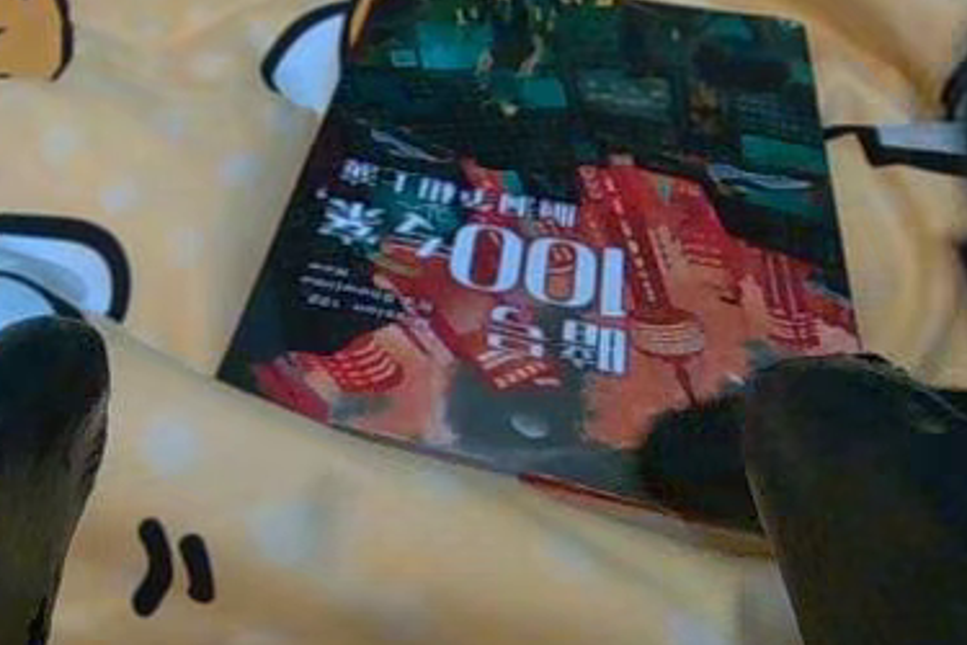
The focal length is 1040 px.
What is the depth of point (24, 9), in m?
0.42
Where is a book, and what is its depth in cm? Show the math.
Position in the image: (558, 223)
Endpoints: (309, 154), (851, 304)
Size in pixels = √((851 − 309)² + (304 − 154)²) = 562 px
Actual size ≈ 13.9 cm
Distance from the camera = focal length × actual size ÷ size in pixels = 1040 × 13.9 ÷ 562 = 25.7 cm
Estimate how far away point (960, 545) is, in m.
0.07
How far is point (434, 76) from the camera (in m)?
0.31
